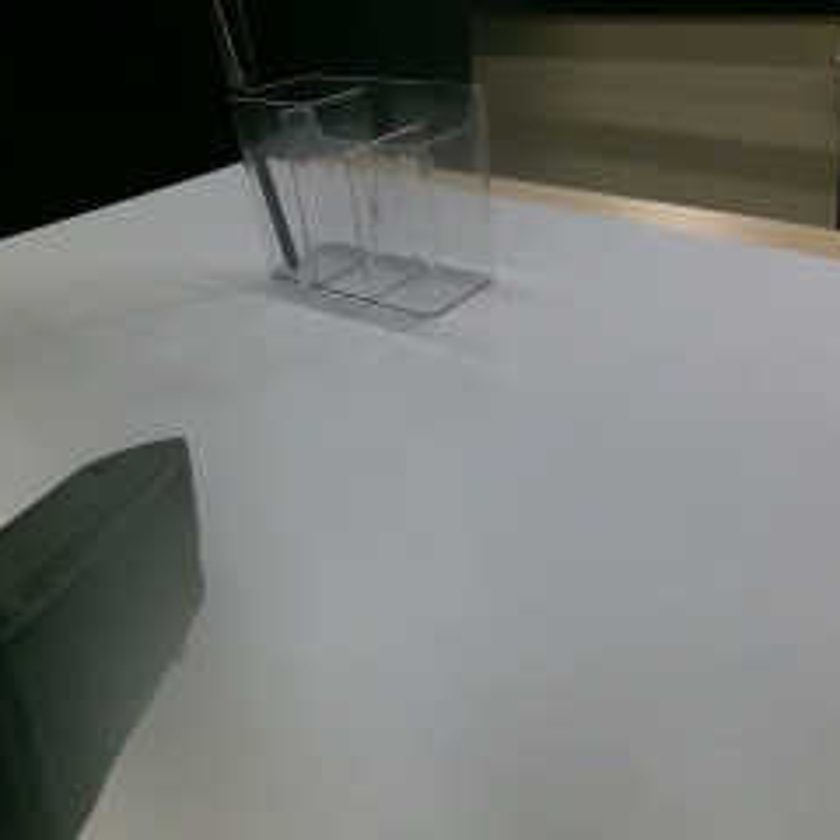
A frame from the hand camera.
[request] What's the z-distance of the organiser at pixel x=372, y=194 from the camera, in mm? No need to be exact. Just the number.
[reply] 361
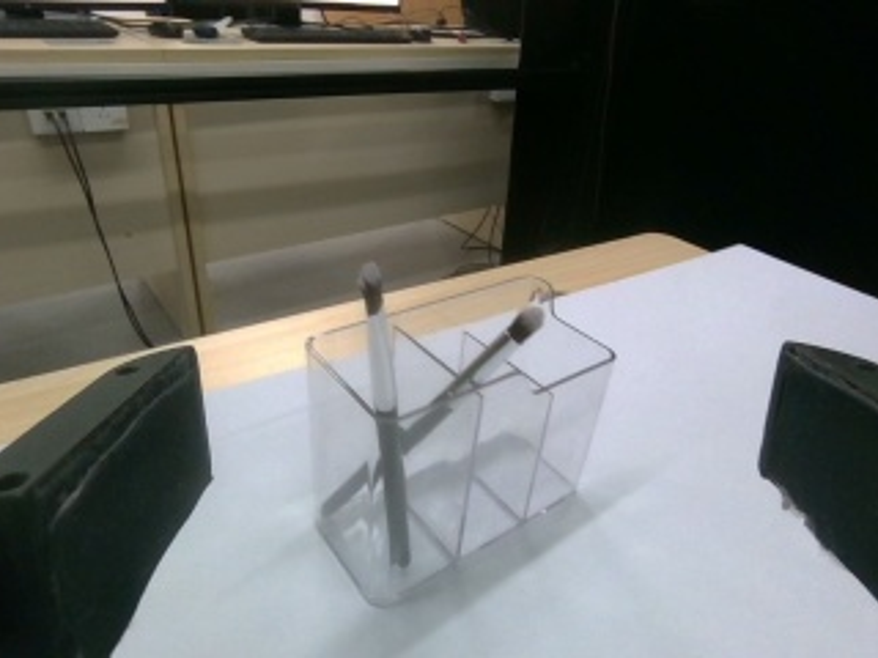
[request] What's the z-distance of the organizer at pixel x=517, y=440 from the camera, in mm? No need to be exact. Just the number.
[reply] 248
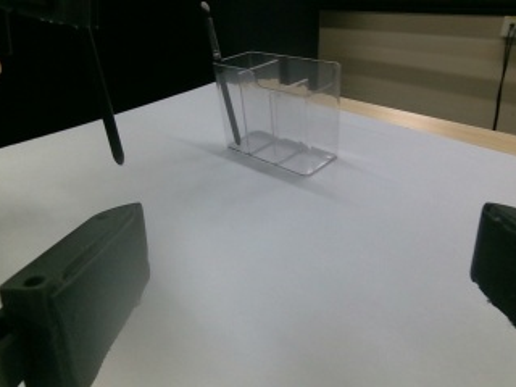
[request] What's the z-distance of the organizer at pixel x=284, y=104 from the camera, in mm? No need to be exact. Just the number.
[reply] 326
